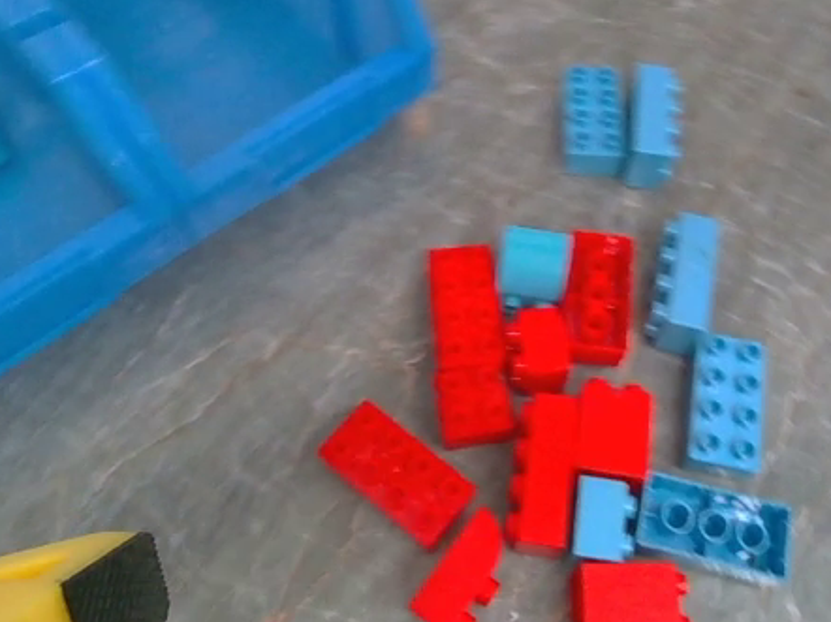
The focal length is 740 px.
If the red lego brick @ (384, 463) were turned to face the small red lego @ (627, 607), would it be facing to the left or right in the photo?
Right.
If you swept your gaze across the photo from one side edge to the other, which edge, right or left, should you start from to reach the small light-blue brick @ (606, 508) as early as possible?
Right.
If this photo were rotated 180 degrees, which would then sit nearer the bottom edge, the small light-blue brick @ (606, 508) or the small red lego @ (627, 607)?
The small light-blue brick.
Bucketing x into two bins where bin 0 is the right half, which does the small red lego @ (627, 607) fall in, column 0 or column 1?
Column 0.
Suppose the small light-blue brick @ (606, 508) stays put and the red lego brick @ (384, 463) is blown toward it. Would the red lego brick @ (384, 463) drift to the right in the photo?
Yes.
Taking the top-left corner as the origin, which would have the maximum y pixel coordinate, the small red lego @ (627, 607) or the red lego brick @ (384, 463)?
The small red lego.
